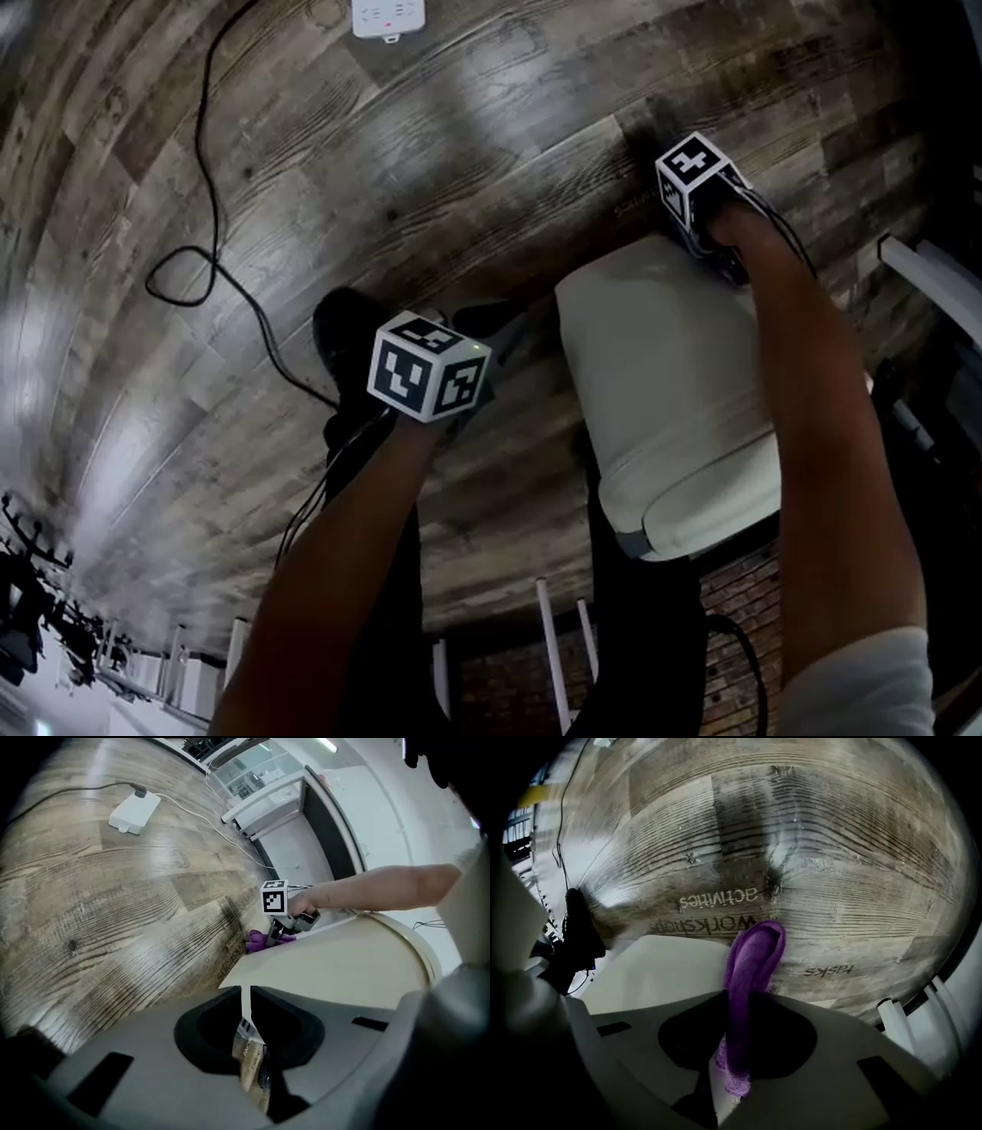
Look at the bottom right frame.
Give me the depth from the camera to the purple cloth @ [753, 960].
The depth is 0.103 meters.
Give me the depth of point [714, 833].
The depth is 0.091 meters.
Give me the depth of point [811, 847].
The depth is 0.084 meters.
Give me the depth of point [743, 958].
The depth is 0.105 meters.
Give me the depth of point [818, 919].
The depth is 0.124 meters.
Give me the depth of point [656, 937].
The depth is 0.184 meters.
